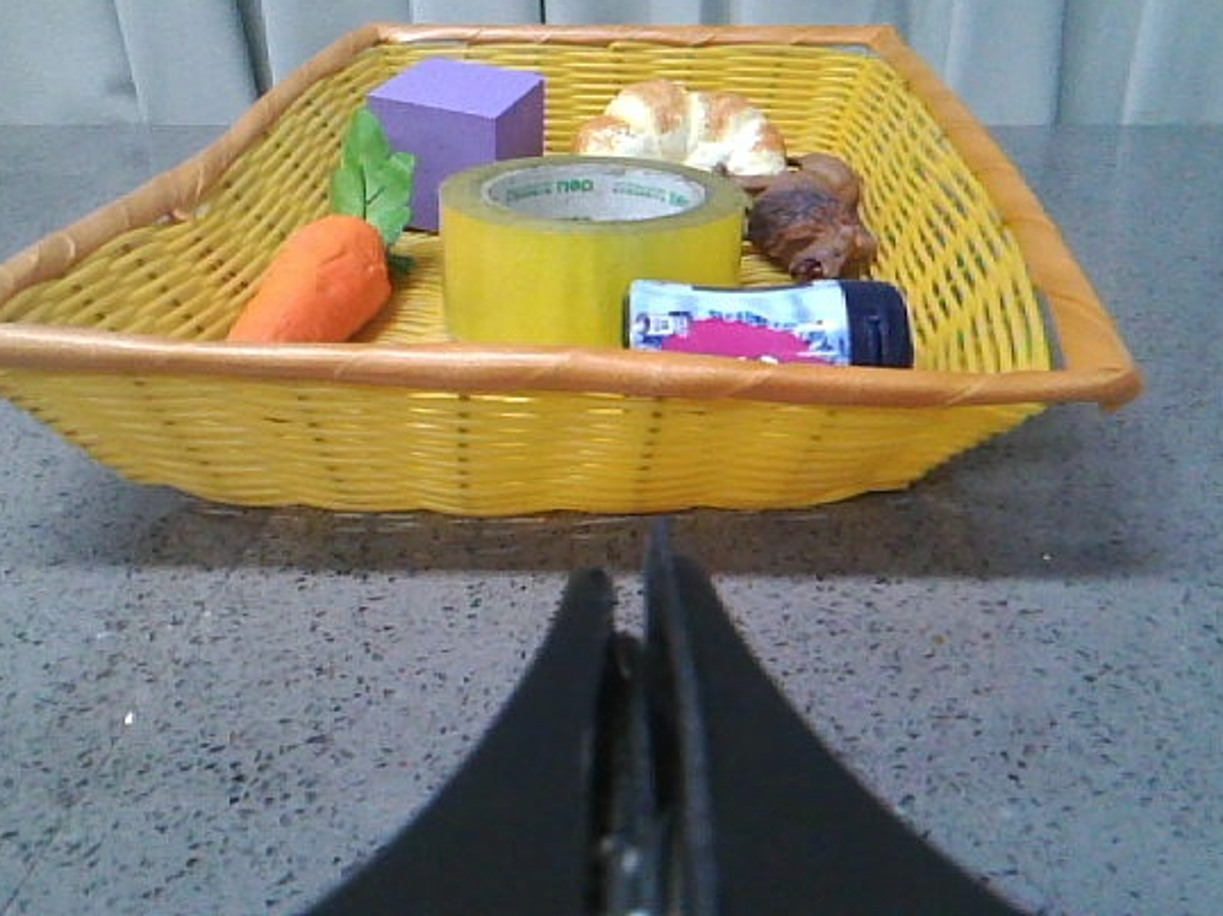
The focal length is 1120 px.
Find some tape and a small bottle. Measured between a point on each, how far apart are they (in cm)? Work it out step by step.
Tape: at (592, 248), depth ≈ 35.6 cm
Small bottle: at (774, 323), depth ≈ 30.5 cm
Gap in the image plane ≈ 5.7 cm
Depth gap = 35.6 − 30.5 = 5.1 cm
Total distance = √(gap in the image plane² + depth gap²) = √(5.7² + 5.1²) = 7.6 cm
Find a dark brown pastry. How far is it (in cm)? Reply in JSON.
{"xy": [808, 226], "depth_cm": 44.2}
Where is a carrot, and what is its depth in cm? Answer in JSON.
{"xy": [317, 280], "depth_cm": 37.9}
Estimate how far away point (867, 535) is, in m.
0.299
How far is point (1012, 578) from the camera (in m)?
0.281
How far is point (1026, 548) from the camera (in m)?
0.292
